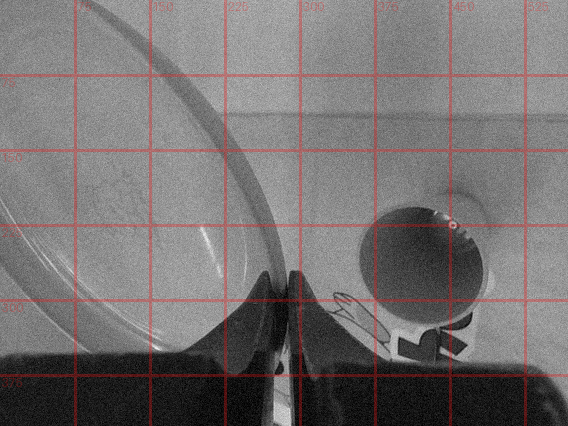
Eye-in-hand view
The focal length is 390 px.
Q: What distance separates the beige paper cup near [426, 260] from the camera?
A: I'd say 34.8 centimeters.
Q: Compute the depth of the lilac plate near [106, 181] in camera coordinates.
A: I'd say 17.3 centimeters.
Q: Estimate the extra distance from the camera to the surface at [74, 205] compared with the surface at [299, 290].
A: It's 7.7 centimeters deeper.
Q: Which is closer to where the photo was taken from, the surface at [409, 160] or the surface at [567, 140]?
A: It's the surface at [567, 140].
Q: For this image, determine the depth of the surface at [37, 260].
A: Somewhere near 22.2 centimeters.
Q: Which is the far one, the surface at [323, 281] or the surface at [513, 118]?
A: The surface at [323, 281], by depth.
